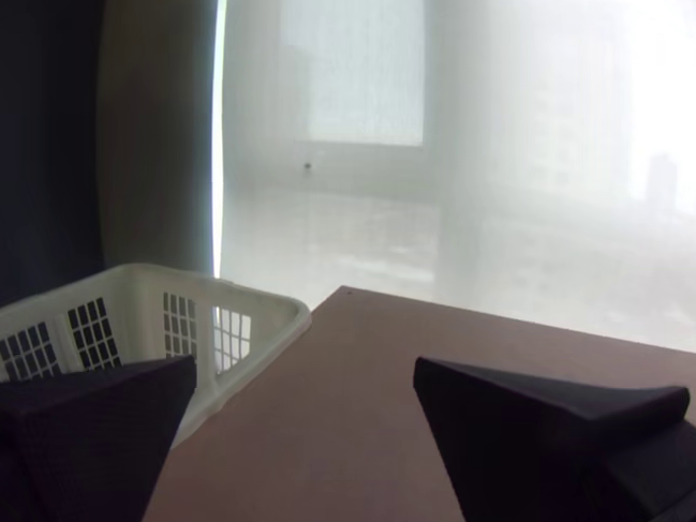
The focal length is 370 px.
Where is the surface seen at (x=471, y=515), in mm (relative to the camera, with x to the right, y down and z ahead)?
(32, 61, 72)

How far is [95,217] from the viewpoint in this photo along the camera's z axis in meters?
0.991

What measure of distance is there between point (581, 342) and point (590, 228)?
0.776 ft

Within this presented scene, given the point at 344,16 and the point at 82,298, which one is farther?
the point at 344,16

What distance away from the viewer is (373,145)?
0.681 metres

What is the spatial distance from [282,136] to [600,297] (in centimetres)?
71.9

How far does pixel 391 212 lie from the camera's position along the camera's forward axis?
0.700 metres

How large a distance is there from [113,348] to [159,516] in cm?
50.6

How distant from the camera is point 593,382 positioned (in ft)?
1.191

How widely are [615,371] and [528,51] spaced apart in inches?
21.72

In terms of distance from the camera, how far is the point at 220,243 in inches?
33.91

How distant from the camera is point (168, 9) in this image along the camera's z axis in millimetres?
759

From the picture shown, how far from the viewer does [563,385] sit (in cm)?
6.5

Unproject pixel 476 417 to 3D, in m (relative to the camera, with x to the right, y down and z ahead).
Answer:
(0.030, 0.035, 0.076)

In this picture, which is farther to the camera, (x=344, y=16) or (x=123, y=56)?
(x=123, y=56)

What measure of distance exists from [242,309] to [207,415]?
0.846 ft

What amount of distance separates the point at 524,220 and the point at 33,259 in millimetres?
1237

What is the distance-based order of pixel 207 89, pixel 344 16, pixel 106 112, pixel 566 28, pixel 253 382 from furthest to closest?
1. pixel 106 112
2. pixel 207 89
3. pixel 344 16
4. pixel 566 28
5. pixel 253 382

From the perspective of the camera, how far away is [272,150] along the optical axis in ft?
2.472

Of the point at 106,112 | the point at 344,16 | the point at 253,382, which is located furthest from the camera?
the point at 106,112

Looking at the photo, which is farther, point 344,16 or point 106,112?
point 106,112

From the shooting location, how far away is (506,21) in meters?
0.547

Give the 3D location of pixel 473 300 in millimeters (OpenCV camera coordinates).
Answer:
(243, 74, 682)
